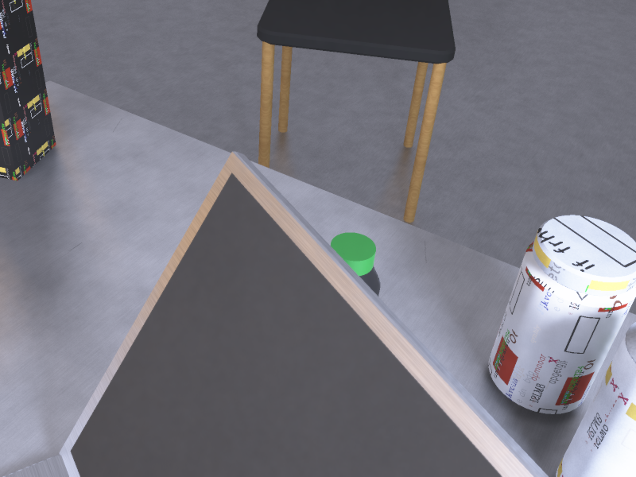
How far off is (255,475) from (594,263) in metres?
0.241

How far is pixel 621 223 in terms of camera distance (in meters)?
1.840

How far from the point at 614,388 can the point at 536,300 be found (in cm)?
8.1

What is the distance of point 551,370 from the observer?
1.479 ft

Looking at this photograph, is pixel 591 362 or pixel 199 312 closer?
pixel 199 312

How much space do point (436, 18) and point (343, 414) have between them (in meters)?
1.512

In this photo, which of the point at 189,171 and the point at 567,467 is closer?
the point at 567,467

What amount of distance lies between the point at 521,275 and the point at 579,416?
0.387 ft

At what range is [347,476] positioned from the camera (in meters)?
0.266

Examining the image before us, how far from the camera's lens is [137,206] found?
635mm

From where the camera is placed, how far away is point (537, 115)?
230.3 cm

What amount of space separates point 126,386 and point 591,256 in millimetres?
283

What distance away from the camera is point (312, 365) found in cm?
28.9

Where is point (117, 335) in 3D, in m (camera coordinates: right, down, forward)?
(-0.148, 0.071, 0.508)

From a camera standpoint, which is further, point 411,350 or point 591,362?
point 591,362

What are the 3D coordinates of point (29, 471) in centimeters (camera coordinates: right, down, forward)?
(-16.8, 13.6, 40.3)

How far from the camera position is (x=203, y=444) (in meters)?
0.326

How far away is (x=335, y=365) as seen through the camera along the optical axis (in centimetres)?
28.0

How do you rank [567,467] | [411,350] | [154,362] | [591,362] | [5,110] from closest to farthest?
[411,350]
[154,362]
[567,467]
[591,362]
[5,110]

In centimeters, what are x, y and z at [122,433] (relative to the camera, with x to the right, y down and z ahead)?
(-10.5, 10.5, 37.3)

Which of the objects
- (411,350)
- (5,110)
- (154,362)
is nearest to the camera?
(411,350)

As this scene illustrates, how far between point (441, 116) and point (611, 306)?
189.3cm

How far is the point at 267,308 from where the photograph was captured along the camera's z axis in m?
0.314
